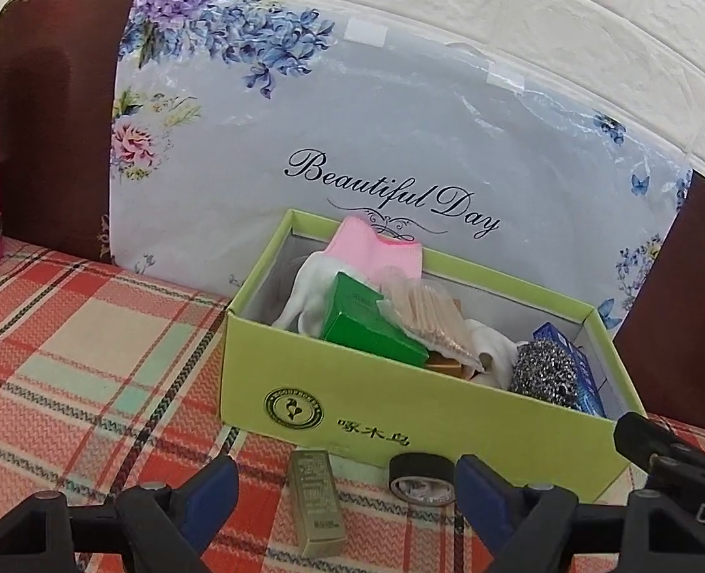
When pixel (180, 174) and pixel (205, 42) are compared by distance to the camera, the closer is pixel (205, 42).
The 3D distance between pixel (205, 42) and pixel (180, 174) comes to 11.3 centimeters.
The camera sees pixel (450, 289) at a depth of 40.5 centimeters.
From the lens, pixel (255, 218) is about 39.8 centimeters away.
In camera coordinates, pixel (615, 21) has a depth of 31.0 centimeters.
Relative to the camera, pixel (634, 75) sits at a depth of 32.9 centimeters.
The photo places pixel (144, 32) at a depth of 32.7 centimeters.
